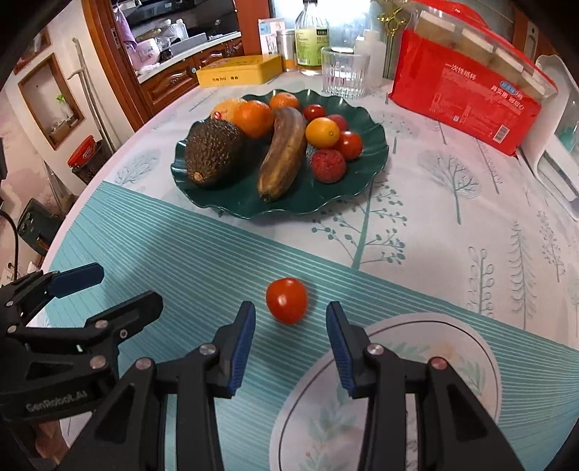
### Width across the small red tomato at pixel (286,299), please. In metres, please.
0.027 m.

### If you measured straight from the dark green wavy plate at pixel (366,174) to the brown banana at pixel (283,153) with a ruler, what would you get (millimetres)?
77 mm.

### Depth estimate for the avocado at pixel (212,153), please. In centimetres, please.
17.2 cm.

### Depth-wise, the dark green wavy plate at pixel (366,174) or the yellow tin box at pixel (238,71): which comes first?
The dark green wavy plate.

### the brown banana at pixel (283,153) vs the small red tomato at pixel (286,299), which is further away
The brown banana.

